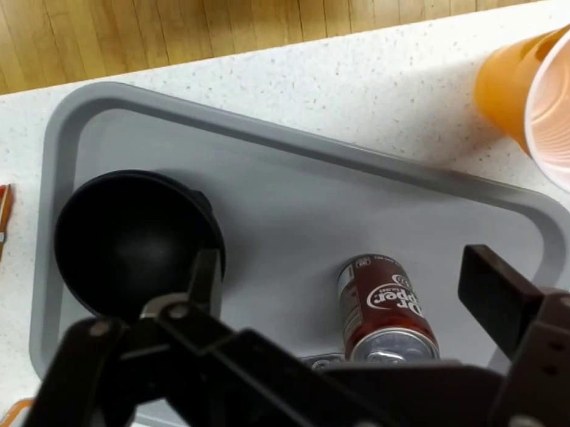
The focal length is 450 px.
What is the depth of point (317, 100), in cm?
32.7
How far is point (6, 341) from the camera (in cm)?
43.1
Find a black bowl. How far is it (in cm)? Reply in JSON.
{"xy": [137, 224], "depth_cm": 35.2}
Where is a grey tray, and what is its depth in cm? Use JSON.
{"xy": [319, 200], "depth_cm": 35.0}
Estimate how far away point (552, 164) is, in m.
0.245
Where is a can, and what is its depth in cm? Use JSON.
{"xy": [387, 332], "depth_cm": 26.3}
